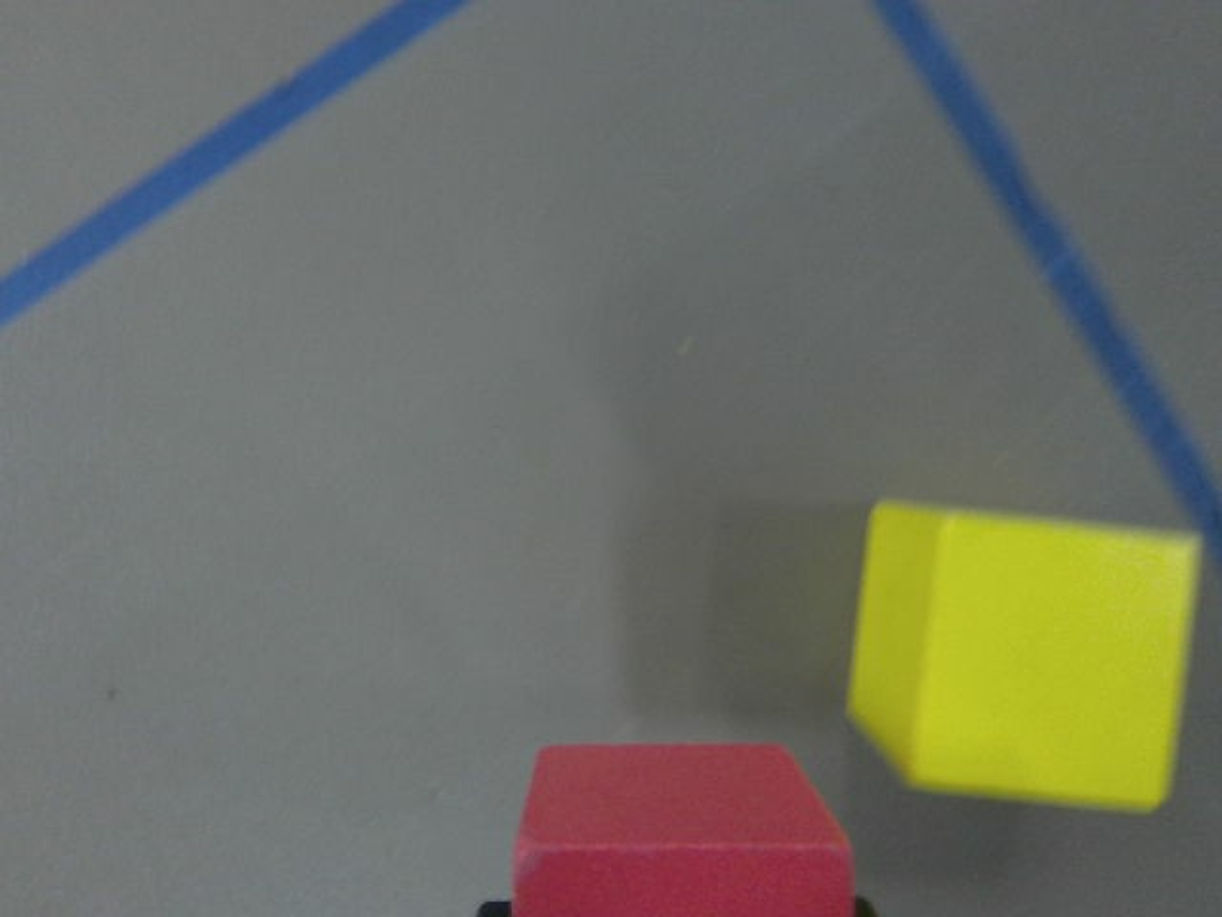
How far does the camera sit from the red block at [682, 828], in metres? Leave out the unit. 0.141
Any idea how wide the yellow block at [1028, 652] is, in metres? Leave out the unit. 0.070
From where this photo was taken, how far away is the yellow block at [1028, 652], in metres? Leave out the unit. 0.169
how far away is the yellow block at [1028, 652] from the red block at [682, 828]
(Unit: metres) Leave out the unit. 0.077
